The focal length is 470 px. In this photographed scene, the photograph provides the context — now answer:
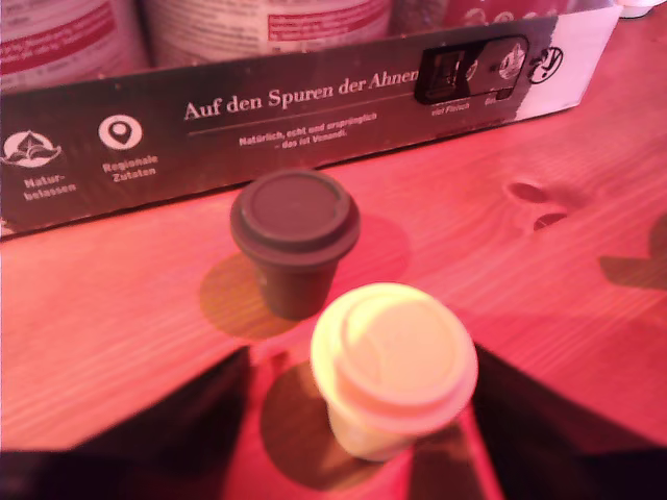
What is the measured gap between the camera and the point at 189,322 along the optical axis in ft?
0.487

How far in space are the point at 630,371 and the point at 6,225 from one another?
20.8 centimetres

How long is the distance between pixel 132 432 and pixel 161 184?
109 millimetres

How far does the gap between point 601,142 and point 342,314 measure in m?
0.197

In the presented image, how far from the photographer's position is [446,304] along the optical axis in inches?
6.34

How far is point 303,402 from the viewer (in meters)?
0.134

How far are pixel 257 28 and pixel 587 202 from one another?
151mm

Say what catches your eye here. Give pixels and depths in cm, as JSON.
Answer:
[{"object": "dark brown capsule", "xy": [296, 238], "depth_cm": 11.9}, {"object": "long dark printed box", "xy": [261, 115], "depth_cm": 16.8}, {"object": "cream-white capsule", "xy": [394, 367], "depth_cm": 9.8}]

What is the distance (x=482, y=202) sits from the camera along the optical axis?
0.197 metres

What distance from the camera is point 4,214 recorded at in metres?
0.154

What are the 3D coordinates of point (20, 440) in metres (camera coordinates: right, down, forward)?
(-0.082, 0.048, 0.122)

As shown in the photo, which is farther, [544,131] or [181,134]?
[544,131]

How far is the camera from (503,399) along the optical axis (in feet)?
0.323

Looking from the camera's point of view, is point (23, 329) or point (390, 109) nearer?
point (23, 329)

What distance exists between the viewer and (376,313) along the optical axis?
10.5 cm

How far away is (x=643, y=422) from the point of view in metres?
0.138

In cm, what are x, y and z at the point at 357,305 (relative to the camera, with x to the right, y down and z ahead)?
(0.5, 1.2, 10.6)

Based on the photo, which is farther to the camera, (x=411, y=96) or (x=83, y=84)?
(x=411, y=96)
